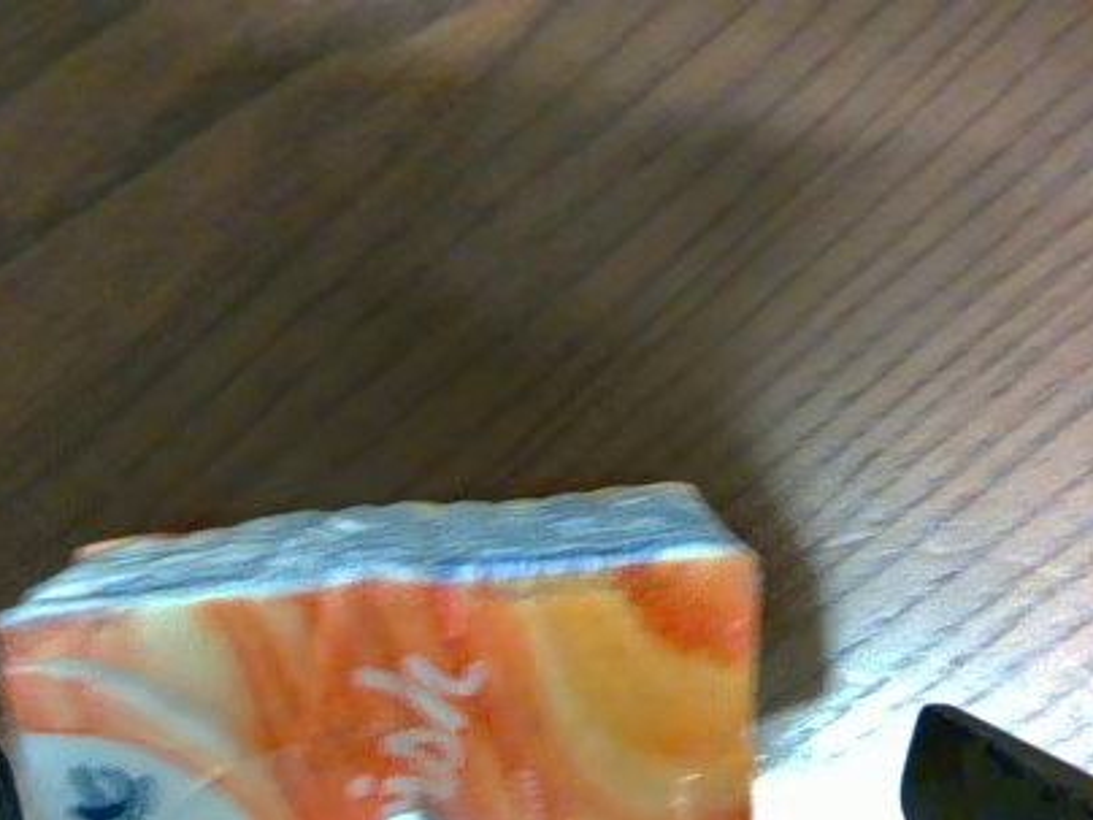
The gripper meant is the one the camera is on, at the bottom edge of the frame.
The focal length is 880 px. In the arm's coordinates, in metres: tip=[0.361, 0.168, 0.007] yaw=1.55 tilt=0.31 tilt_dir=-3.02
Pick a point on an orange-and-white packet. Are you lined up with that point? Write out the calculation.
Orange-and-white packet: at (385, 715)
Spot straight below the gripper: (439, 805)
Offset right in the image ≈ -0.004 m
Offset up in the image ≈ 0.015 m
Image right, in the arm's axes = (cos(yaw), sin(yaw)) = (cos(1.55), sin(1.55)) = (0.021, 1.000)
Image up, in the arm's axes = (-sin(yaw), cos(yaw)) = (-1.000, 0.021)
Move = offset right · image right + offset up · image up = -0.004 · (0.021, 1.000) + 0.015 · (-1.000, 0.021) = (-0.015, -0.004) m
Target = tip + move = (0.361, 0.168) + (-0.015, -0.004) = (0.346, 0.164) m
Length of the move = √((-0.015)² + (-0.004)²) = 0.016 m
Lined up (within 0.02 m)? 0.016 < 0.02, so yes
